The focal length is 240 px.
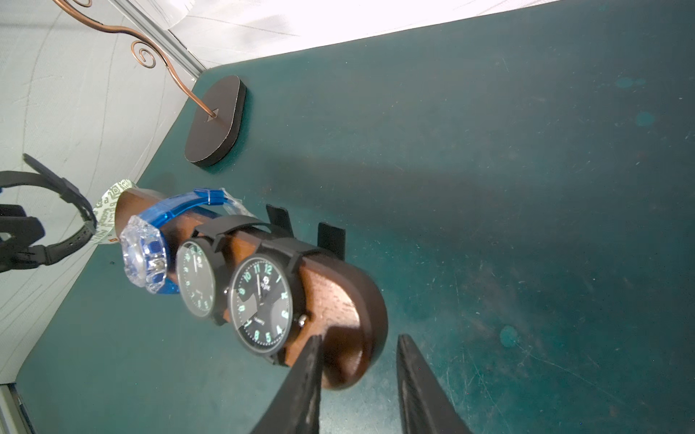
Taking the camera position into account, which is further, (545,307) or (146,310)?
(146,310)

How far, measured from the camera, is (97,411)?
334 mm

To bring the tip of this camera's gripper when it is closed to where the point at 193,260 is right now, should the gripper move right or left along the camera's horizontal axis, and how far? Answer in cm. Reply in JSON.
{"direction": "left", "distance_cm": 8.7}

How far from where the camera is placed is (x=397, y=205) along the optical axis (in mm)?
281

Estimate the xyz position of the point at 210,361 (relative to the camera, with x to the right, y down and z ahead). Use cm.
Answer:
(-17.5, 17.0, 29.4)

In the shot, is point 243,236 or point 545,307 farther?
point 545,307

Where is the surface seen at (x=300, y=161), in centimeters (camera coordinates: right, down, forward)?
(-8.4, -7.2, 37.7)

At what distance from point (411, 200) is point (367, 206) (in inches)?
2.10

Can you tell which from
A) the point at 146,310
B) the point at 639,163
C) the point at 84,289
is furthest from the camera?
the point at 84,289

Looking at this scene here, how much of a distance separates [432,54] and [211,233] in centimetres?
37.2

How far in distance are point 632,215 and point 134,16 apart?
0.874 meters

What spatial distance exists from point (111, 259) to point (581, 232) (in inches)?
28.54

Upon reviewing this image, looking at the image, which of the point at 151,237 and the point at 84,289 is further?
the point at 84,289

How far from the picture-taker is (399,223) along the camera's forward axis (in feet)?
0.889

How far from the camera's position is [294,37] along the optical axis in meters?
0.498

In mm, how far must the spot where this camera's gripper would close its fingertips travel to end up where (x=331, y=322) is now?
14

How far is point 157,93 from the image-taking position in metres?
0.602

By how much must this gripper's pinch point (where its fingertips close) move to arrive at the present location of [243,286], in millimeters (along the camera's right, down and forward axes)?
(-53, -18, 19)

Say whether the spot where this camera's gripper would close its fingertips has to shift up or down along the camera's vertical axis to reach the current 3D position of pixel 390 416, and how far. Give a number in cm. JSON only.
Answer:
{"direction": "down", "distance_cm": 11.1}

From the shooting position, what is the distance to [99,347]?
38.5cm

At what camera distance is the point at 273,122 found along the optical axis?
44.9 cm

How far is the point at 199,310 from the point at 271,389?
0.174m

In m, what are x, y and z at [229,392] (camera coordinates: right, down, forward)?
(-0.139, 0.188, 0.269)

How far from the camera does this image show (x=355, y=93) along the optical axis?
1.279 ft

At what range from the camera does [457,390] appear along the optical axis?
195mm

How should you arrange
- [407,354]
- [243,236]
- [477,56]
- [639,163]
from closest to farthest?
[407,354] < [243,236] < [639,163] < [477,56]
